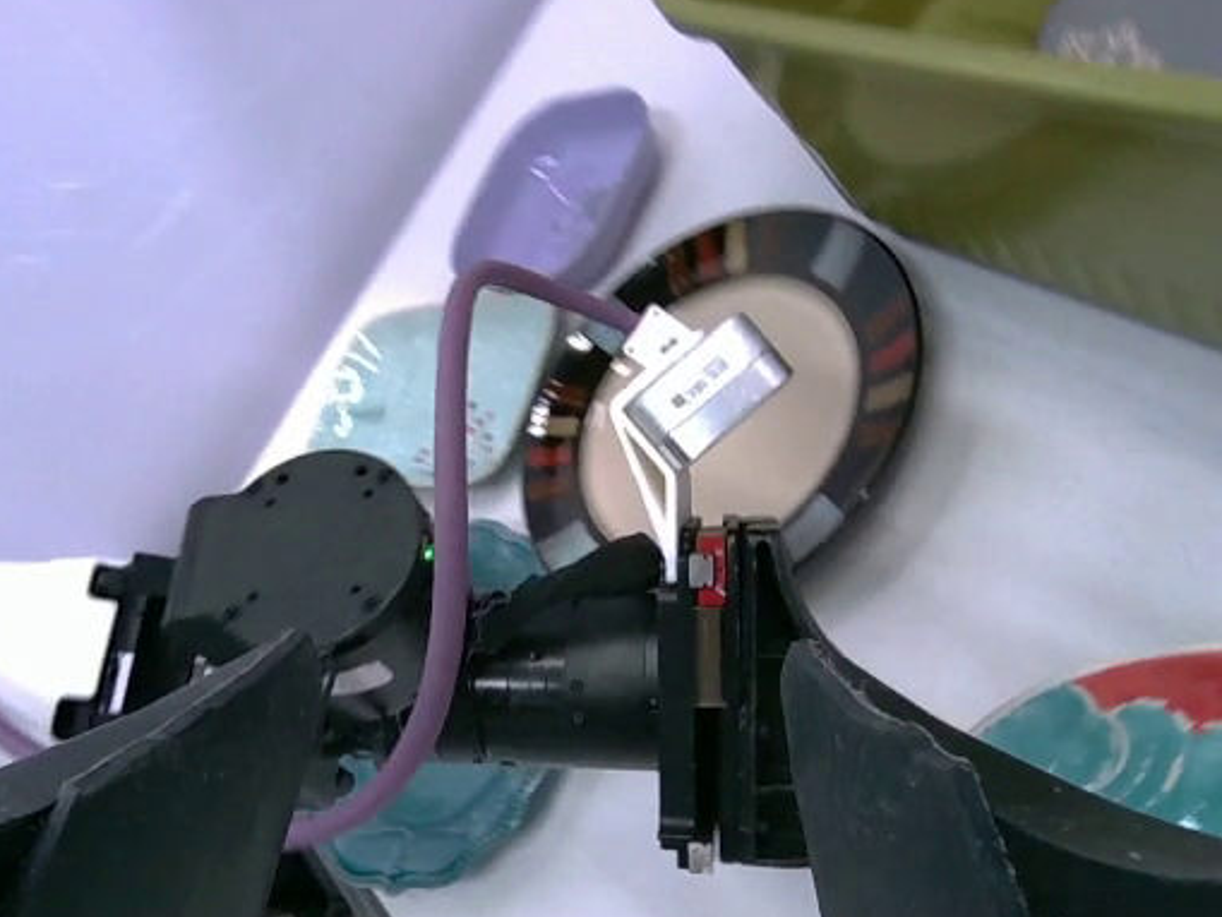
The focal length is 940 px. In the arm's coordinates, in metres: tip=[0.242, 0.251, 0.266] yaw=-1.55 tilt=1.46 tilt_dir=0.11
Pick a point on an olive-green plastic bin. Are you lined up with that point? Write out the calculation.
Olive-green plastic bin: pixel (1177, 200)
Spot straight below the gripper: (1010, 906)
Offset right in the image ≈ 0.112 m
Offset up in the image ≈ 0.150 m
Image right, in the arm's axes = (cos(yaw), sin(yaw)) = (cos(-1.55), sin(-1.55)) = (0.021, -1.000)
Image up, in the arm's axes = (-sin(yaw), cos(yaw)) = (1.000, 0.021)
Move = offset right * image right + offset up * image up = 0.112 * (0.021, -1.000) + 0.150 * (1.000, 0.021) = (0.152, -0.109) m
New position = tip + move = (0.242, 0.251) + (0.152, -0.109) = (0.394, 0.142) m
Distance to move = sqrt(0.152^2 + (-0.109)^2) = 0.187 m
Lined up (within 0.02 m)? 0.187 >= 0.02, so no
